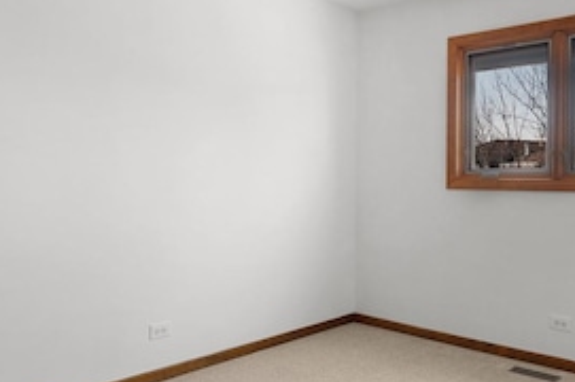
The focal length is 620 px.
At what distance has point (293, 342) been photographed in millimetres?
4483

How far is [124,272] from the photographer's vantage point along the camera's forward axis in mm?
3514

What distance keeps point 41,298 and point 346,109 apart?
2.71 m

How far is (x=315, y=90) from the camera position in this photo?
184 inches

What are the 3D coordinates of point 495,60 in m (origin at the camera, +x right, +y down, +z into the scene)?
(1.46, -0.91, 4.23)

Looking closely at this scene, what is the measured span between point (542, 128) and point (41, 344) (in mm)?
3212

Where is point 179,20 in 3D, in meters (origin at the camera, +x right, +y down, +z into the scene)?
(-0.63, -1.02, 3.74)

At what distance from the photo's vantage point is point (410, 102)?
4.64 metres

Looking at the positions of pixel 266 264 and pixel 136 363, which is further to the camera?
pixel 266 264

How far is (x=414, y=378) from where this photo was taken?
12.0 feet

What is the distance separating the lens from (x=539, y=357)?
3888 millimetres

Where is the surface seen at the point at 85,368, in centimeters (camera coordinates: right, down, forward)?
(-104, 92, 336)

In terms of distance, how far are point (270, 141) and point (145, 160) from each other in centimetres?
104

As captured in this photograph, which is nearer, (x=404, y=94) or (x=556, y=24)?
(x=556, y=24)

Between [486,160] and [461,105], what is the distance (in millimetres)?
433

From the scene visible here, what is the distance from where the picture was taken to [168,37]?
3.69 m

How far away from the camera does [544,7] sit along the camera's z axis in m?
3.84

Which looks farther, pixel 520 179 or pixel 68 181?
pixel 520 179

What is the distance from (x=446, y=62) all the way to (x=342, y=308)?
2.08 m

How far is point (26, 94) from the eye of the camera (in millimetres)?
3100

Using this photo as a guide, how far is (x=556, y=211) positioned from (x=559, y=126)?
0.53 m
